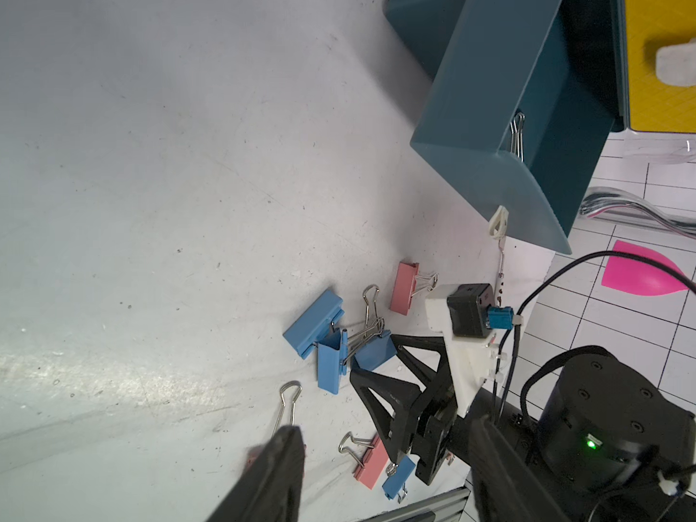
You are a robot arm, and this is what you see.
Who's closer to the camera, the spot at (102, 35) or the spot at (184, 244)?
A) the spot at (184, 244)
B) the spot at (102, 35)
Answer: B
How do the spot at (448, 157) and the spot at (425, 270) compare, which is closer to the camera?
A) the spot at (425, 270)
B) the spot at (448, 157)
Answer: B
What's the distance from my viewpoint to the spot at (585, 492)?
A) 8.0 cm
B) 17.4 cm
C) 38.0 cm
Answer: B
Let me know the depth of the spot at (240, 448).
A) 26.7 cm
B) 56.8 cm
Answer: A
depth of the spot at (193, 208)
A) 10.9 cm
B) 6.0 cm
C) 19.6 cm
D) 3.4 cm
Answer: C
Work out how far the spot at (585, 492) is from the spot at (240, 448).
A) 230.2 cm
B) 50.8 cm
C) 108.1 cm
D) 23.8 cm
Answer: D
